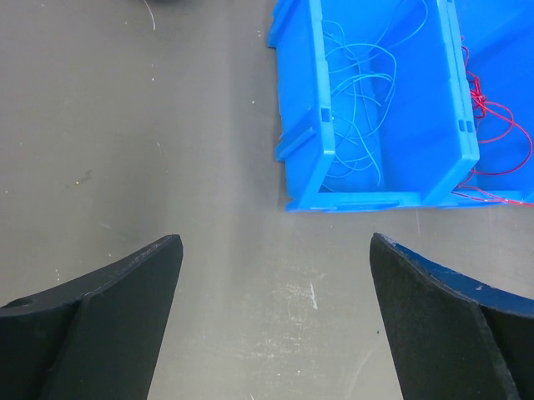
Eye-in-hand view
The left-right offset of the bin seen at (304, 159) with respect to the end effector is 2.8 cm to the right.
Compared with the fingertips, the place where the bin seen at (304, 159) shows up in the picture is higher.
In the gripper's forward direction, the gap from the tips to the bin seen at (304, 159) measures 13.5 cm.
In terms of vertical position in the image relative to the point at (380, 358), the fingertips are further up.
